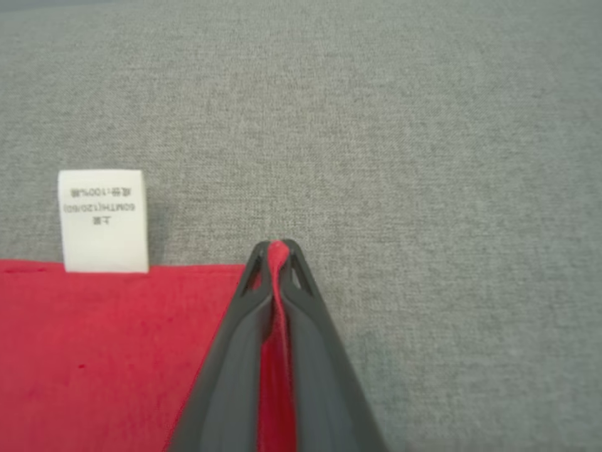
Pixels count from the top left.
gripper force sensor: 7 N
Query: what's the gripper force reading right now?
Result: 7 N
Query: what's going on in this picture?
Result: a dark gripper is pinching the edge of a red piece of fabric with a white tag, lying on a grey woven surface.
Query: Depth-wise, the spot at (128, 41) or the white care label near (103, 220): which comes first?
Result: The white care label near (103, 220)
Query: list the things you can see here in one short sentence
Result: a piece of red fabric, a white label, dark gripper fingers and a grey woven surface.
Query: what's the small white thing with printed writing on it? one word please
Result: label
